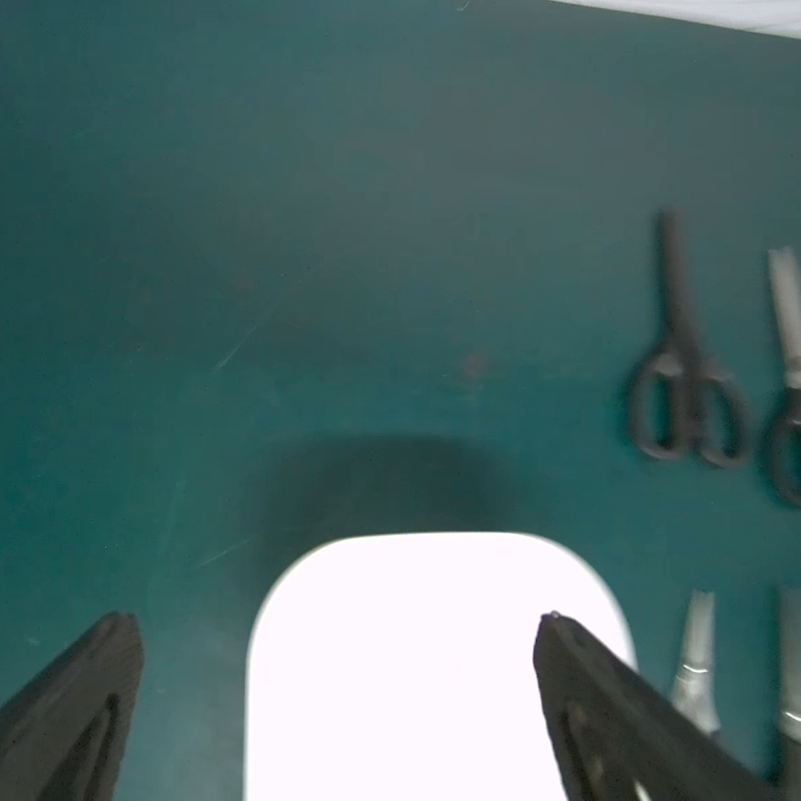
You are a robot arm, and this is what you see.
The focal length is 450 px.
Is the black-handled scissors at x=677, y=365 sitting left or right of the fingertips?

Right.

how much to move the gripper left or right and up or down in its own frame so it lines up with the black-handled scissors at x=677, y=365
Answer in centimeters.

Right by 21.6 cm; down by 2.9 cm.

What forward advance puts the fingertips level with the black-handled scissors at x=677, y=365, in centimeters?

20.0 cm.

